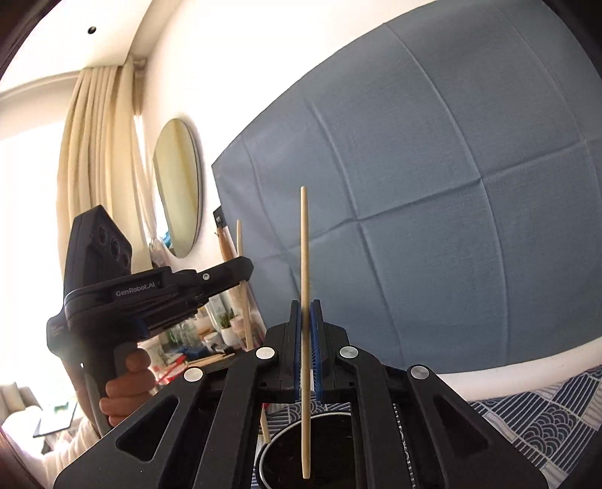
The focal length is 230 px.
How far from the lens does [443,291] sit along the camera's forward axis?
0.294 m

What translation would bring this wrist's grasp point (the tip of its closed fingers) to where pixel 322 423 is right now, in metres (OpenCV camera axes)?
(0.018, 0.118, 0.035)

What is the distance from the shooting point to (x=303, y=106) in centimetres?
37.7

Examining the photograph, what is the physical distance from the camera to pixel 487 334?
25.2 centimetres

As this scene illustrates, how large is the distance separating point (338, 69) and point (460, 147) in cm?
24.2

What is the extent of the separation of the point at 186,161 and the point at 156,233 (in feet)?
1.988

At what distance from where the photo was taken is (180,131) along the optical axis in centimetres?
69.7

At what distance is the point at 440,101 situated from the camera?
230 millimetres

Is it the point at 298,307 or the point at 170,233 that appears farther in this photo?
the point at 170,233

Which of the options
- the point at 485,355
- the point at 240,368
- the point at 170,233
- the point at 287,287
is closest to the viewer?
the point at 240,368

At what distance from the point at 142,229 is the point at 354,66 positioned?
46.23 inches

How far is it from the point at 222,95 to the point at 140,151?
3.104 feet

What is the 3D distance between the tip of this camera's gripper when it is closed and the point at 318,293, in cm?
33.4

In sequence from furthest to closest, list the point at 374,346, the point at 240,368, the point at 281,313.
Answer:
the point at 281,313
the point at 374,346
the point at 240,368

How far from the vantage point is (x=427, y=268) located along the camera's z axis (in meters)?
0.304

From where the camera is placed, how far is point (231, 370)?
68 millimetres

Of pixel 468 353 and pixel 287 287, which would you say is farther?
pixel 287 287

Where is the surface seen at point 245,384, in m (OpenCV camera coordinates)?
(-0.017, 0.042, 0.062)

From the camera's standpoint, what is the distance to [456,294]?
0.922ft

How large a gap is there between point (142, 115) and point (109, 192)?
624mm

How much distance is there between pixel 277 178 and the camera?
0.461 meters

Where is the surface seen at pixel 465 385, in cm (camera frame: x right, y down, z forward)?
(27.4, 22.3, 25.9)

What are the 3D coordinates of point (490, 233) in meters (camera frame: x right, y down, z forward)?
(0.254, -0.023, 0.231)

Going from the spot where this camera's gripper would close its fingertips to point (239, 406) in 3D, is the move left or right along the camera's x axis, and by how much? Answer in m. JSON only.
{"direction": "left", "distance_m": 0.018}

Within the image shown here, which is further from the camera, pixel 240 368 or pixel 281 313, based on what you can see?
pixel 281 313

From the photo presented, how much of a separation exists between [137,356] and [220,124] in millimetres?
615

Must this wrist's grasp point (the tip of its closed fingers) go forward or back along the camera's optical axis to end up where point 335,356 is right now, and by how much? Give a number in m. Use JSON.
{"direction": "back", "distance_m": 0.052}
